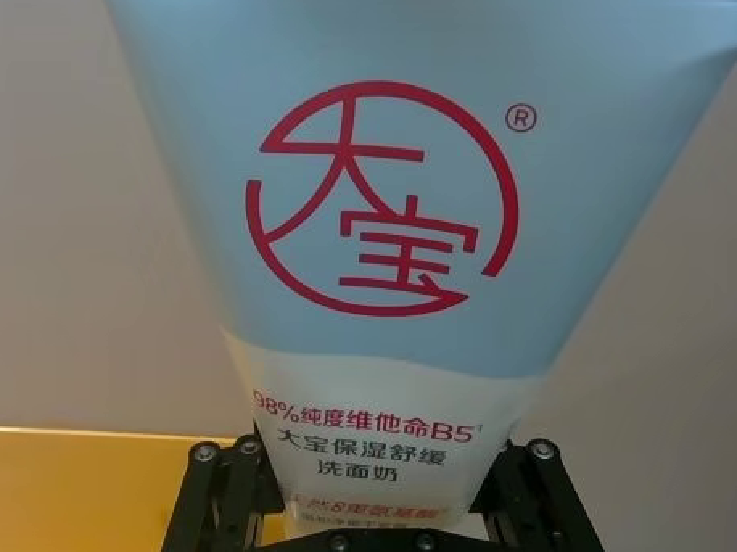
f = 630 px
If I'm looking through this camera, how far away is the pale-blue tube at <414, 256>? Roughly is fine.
90 millimetres.
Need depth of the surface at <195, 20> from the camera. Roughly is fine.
73 millimetres.
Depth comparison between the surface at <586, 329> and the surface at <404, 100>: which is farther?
The surface at <586, 329>.
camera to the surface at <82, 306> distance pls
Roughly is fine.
204 millimetres.
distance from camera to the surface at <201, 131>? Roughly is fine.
82 millimetres.
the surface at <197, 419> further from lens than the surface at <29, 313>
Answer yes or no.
Yes.
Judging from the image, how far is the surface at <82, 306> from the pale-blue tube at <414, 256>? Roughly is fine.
153 millimetres.
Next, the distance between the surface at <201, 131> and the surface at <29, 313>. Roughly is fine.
153 millimetres.
